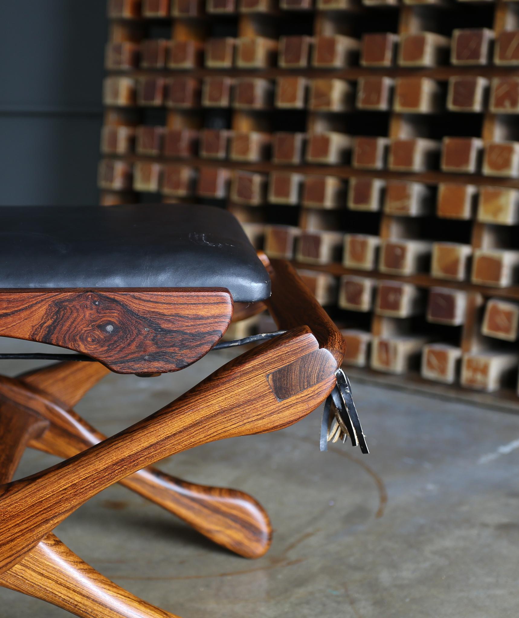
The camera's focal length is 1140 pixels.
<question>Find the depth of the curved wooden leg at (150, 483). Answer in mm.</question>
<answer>Approximately 1350 mm</answer>
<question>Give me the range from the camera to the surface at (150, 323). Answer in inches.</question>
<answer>Approximately 43.4 in</answer>
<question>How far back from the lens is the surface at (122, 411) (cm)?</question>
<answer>Approximately 177.2 cm</answer>
